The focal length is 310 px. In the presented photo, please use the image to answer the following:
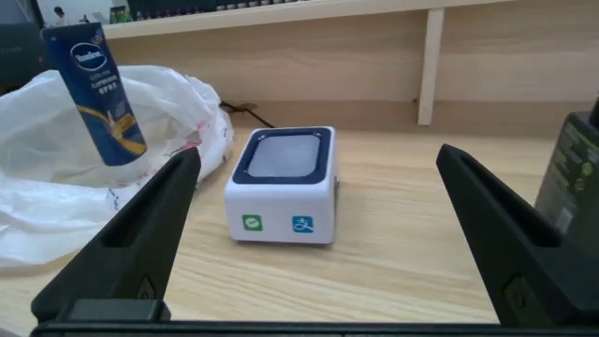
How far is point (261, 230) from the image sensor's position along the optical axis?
28.5cm

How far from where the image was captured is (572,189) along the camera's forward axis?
0.210 meters

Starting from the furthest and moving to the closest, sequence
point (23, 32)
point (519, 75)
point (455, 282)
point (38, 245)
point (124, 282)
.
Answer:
point (23, 32), point (519, 75), point (38, 245), point (455, 282), point (124, 282)

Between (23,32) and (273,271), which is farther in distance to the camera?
(23,32)

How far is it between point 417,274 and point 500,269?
0.179 meters

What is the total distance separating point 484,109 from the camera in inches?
18.92

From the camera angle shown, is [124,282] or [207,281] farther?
[207,281]

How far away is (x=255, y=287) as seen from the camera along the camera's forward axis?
25.9 cm

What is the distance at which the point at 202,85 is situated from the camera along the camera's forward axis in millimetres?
485

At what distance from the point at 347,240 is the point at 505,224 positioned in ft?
0.702

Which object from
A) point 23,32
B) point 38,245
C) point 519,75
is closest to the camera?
point 38,245

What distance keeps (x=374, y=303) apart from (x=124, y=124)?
1.239 ft

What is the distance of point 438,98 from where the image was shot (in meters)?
0.532

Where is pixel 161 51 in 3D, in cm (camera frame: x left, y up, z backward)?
(30.0, 25.9, -66.8)

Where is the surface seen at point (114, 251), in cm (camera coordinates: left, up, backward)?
(4.5, -2.0, -7.5)

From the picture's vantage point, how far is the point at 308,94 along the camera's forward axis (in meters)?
0.616

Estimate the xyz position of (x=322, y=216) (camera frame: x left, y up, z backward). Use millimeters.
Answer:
(-21, -40, -267)

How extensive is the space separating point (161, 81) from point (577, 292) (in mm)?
531

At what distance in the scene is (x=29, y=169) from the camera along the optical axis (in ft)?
1.330

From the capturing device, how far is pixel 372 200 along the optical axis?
333 mm

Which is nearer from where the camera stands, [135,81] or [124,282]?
[124,282]

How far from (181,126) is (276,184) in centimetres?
30.4

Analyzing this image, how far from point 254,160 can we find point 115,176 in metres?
0.239
